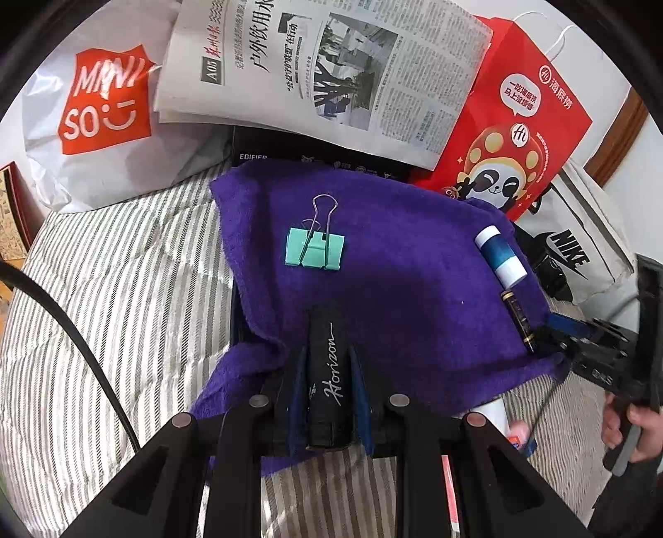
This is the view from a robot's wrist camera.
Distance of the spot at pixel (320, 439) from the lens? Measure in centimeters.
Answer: 9.0cm.
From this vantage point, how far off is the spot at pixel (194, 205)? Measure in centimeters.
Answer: 20.2cm.
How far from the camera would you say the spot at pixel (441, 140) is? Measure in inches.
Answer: 8.4in.
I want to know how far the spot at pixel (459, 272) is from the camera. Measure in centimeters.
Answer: 24.1cm.
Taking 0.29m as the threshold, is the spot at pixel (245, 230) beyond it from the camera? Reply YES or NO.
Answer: NO.
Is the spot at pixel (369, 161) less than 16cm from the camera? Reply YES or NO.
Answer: NO.
